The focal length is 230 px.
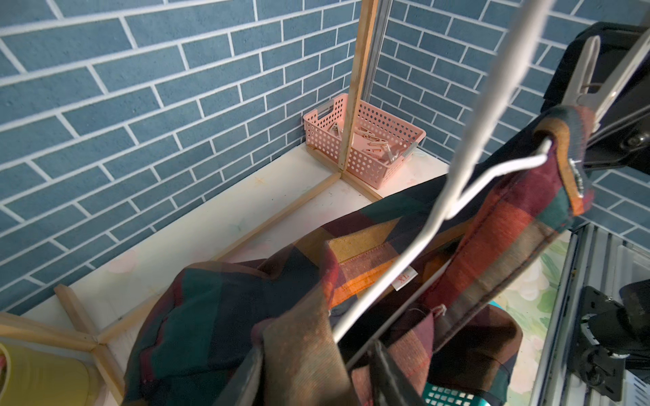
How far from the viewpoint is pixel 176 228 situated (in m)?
0.50

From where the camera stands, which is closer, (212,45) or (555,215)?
(555,215)

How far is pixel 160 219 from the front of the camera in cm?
49.7

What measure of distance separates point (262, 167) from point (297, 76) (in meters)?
0.23

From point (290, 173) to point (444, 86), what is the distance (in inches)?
19.37

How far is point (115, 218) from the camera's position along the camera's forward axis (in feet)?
1.41

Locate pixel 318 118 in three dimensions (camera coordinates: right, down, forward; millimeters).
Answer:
(1, -280, 689)

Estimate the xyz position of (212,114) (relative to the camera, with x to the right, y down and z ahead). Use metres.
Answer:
(-0.213, -0.194, 0.458)

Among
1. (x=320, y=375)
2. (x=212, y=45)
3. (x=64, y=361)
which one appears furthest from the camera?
(x=212, y=45)

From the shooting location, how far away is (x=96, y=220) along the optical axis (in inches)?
16.02

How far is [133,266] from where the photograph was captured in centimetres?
44.4

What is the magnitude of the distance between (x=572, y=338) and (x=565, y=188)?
20.63 inches

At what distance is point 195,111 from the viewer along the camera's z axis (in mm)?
432

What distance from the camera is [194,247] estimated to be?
47.7cm

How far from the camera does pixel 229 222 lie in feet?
1.70

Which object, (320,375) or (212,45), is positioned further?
(212,45)

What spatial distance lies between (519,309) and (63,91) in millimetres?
814

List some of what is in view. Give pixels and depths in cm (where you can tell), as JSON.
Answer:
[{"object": "hanger wire", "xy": [467, 151]}, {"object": "white clothespin", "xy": [584, 70], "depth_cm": 18.1}]
